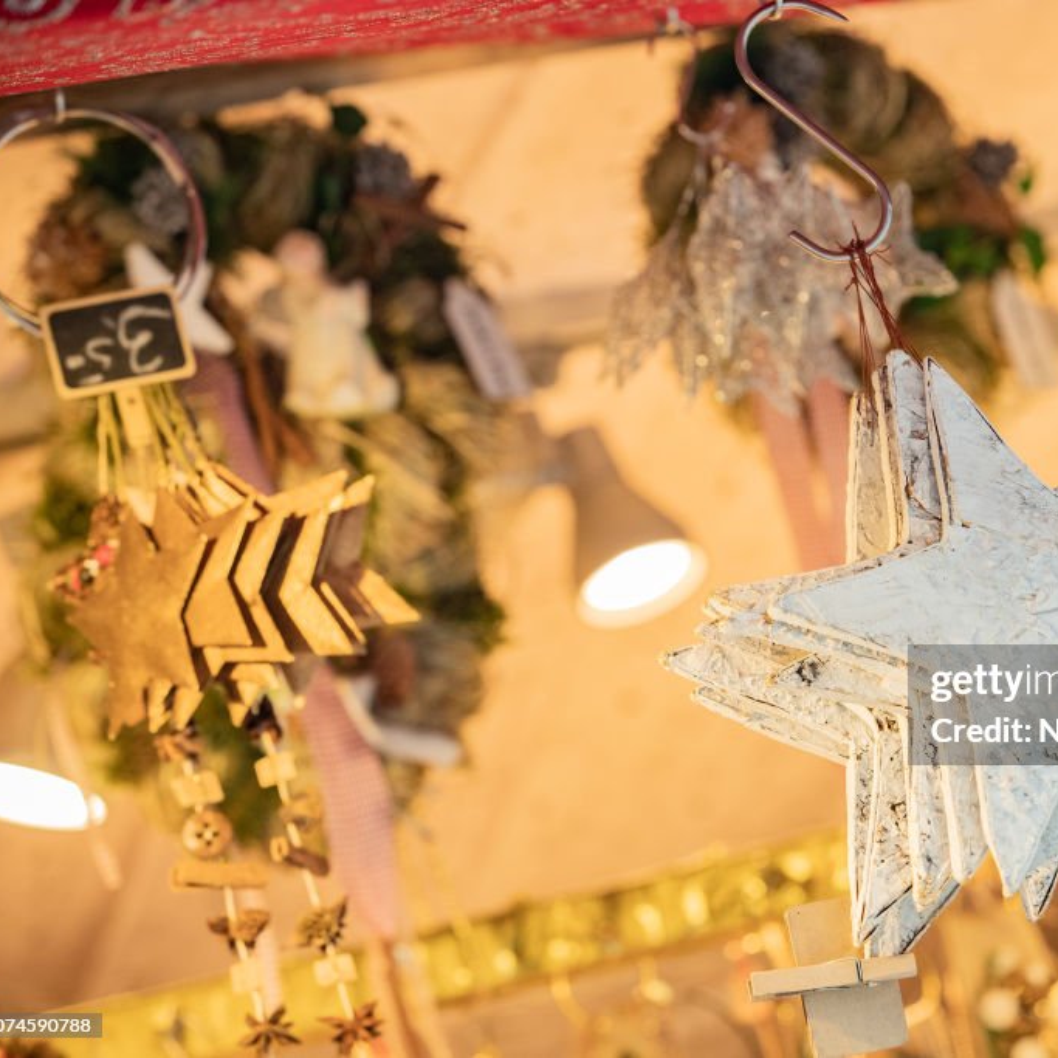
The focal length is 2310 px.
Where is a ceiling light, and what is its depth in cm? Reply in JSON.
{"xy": [623, 542], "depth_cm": 114.5}
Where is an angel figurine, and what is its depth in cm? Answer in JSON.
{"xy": [324, 336], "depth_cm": 102.9}
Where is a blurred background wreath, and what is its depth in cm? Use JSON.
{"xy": [304, 397], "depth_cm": 101.9}
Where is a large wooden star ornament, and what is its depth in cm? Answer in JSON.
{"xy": [978, 590], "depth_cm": 71.7}
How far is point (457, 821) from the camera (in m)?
1.34
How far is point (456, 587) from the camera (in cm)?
108.1
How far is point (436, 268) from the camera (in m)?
1.08
